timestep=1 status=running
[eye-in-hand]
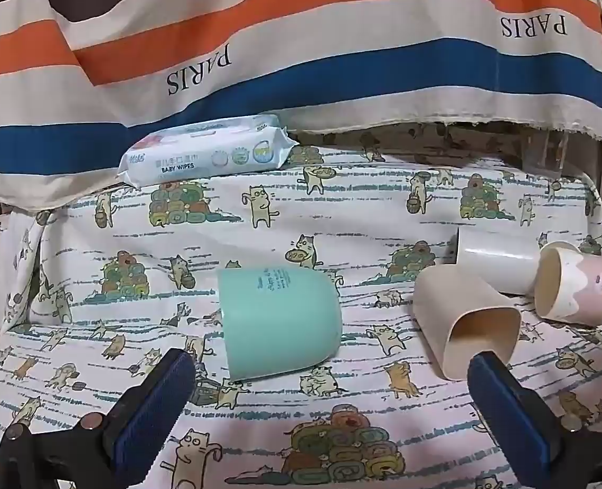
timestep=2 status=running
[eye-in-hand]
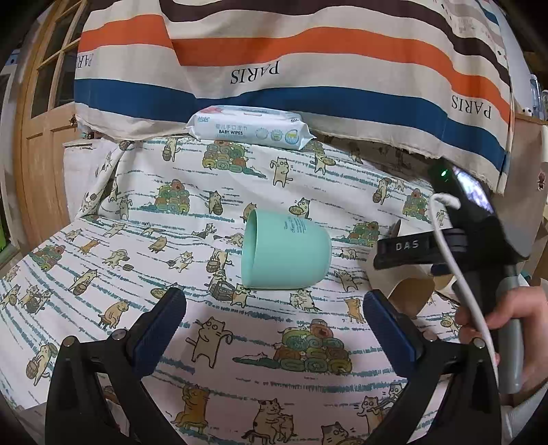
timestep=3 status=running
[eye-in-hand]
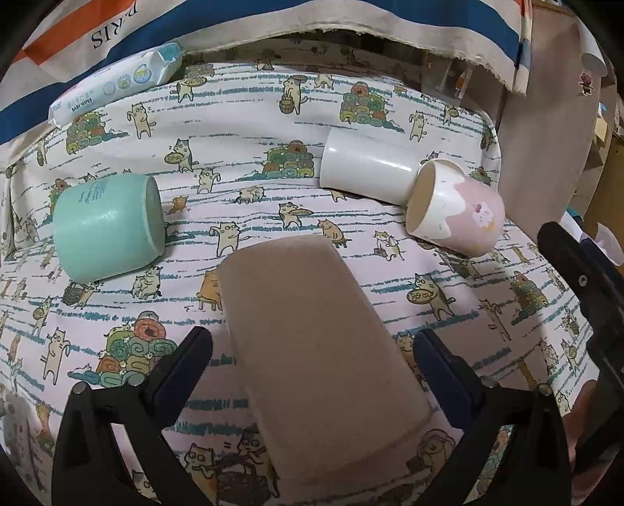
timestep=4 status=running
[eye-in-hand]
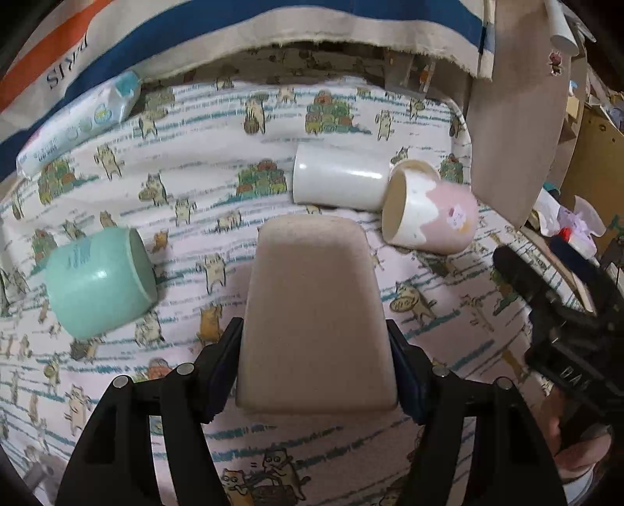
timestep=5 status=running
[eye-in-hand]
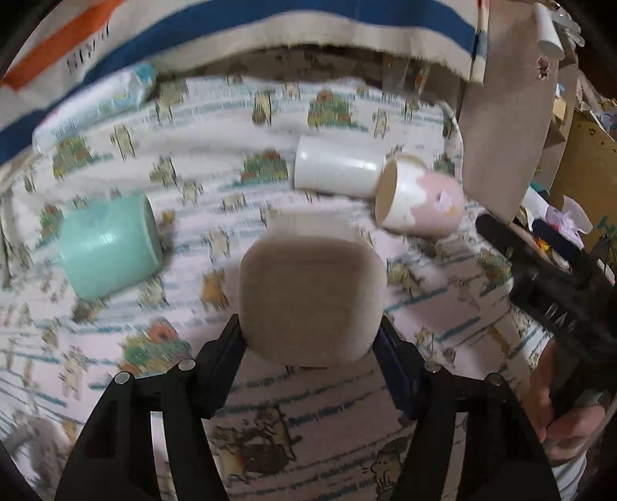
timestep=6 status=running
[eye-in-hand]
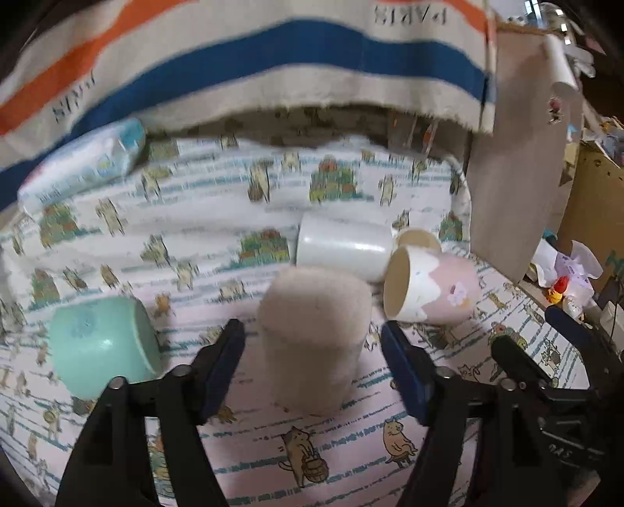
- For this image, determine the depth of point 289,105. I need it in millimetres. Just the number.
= 220
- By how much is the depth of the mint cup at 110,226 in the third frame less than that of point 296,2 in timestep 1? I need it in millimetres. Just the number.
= 216
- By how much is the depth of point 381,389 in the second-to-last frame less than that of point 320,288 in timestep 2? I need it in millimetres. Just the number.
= 122
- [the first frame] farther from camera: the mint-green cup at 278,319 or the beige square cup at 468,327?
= beige square cup
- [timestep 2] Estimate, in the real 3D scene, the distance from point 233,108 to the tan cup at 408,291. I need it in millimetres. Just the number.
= 410
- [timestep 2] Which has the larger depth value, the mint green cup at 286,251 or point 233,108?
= point 233,108
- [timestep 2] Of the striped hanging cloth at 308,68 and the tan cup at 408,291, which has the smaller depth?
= tan cup
